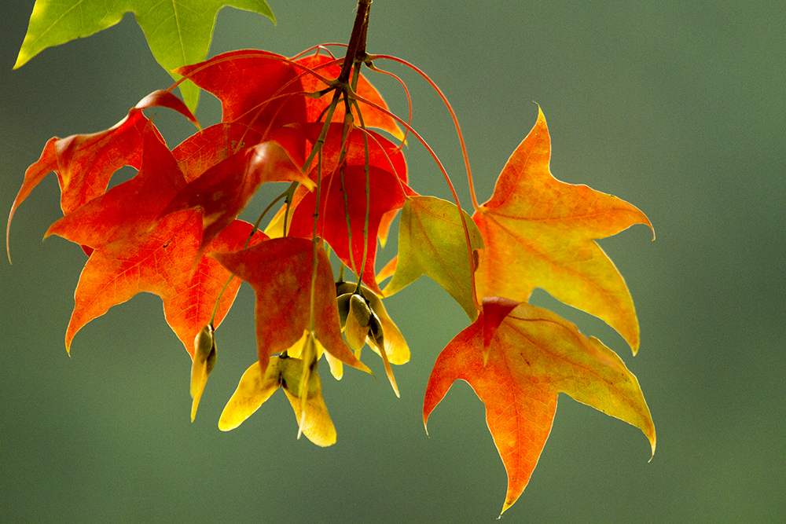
(1) Sanity check: how long is the seed pod at 201,364 really?
Options: 17 mm | 27 mm | 44 mm | 10 mm
Solution: 27 mm
(2) Give me the width of the maple leaf at 555,237, please.
Options: 72 mm | 7 mm | 16 mm | 34 mm
Solution: 72 mm
(3) Which of the seed pod at 201,364 or the maple leaf at 555,237 is the shorter distance from the camera?
Options: the maple leaf | the seed pod
Solution: the seed pod
(4) Need depth of the green leaf at 435,248 from the camera.
Options: 259 mm | 538 mm | 1117 mm
Solution: 259 mm
